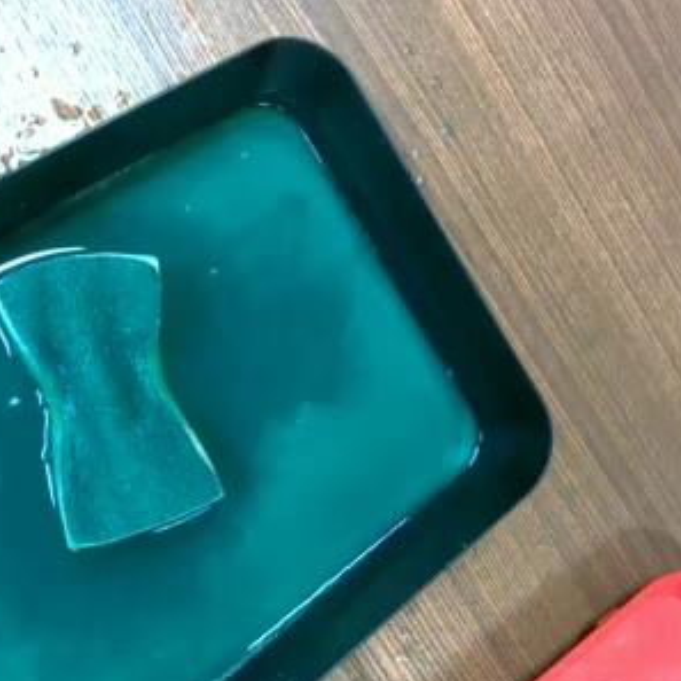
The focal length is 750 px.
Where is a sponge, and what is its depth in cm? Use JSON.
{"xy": [104, 400], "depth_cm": 23.5}
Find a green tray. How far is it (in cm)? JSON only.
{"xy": [333, 351], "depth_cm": 29.4}
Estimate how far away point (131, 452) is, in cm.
23.6
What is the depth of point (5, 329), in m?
0.232
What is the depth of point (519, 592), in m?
0.324
